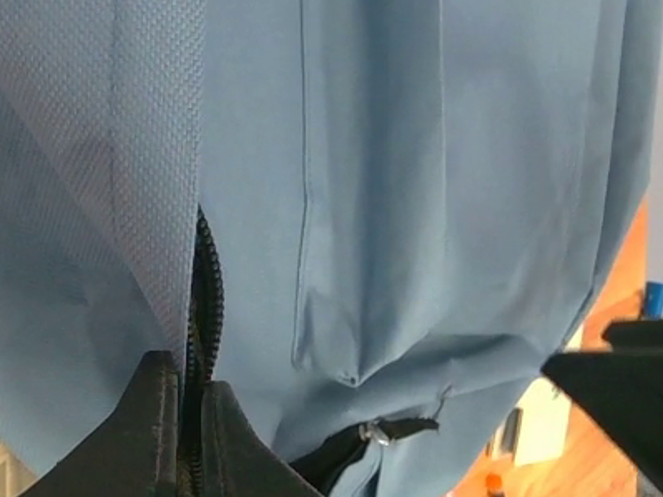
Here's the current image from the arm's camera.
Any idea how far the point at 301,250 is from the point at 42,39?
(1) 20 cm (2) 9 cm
1
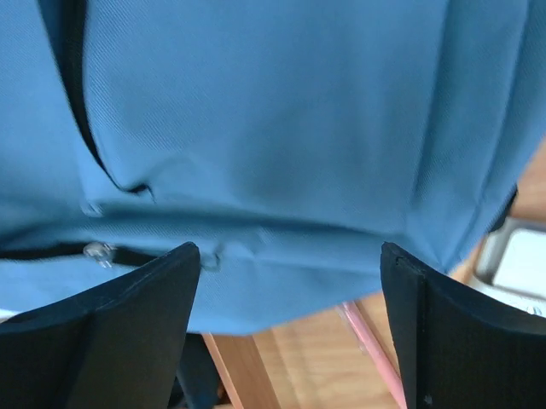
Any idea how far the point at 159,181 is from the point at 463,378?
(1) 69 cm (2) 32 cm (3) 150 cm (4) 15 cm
4
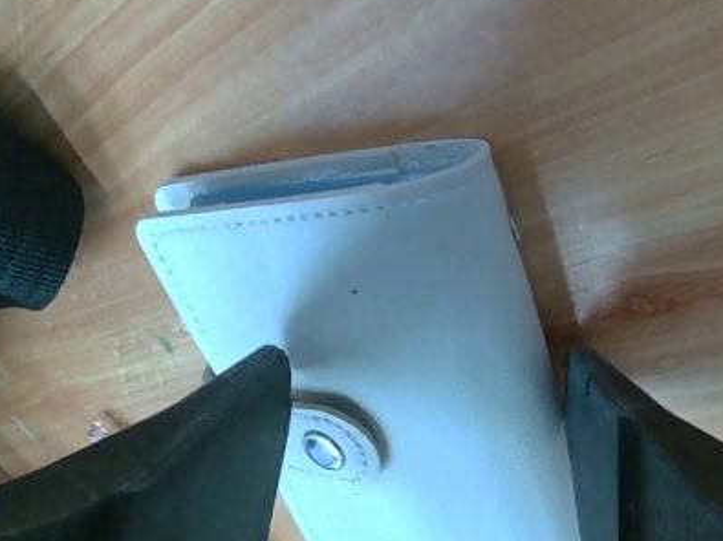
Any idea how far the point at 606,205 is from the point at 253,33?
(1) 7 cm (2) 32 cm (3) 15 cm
1
